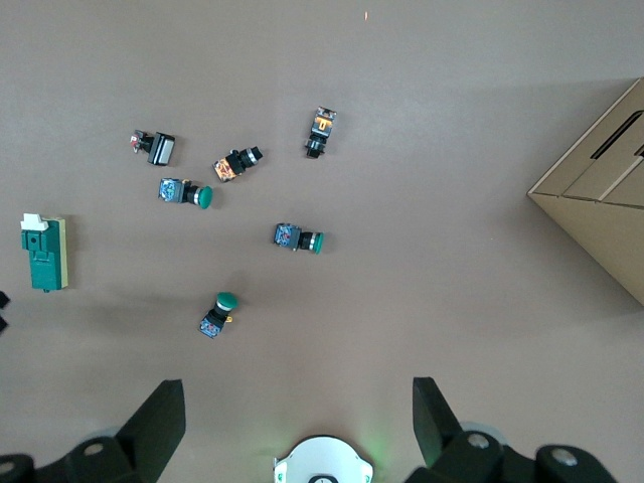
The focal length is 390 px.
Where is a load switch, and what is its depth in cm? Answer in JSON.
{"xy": [43, 258], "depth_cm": 63.9}
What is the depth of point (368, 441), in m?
0.743
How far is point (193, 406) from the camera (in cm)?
73.2
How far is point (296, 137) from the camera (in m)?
0.634
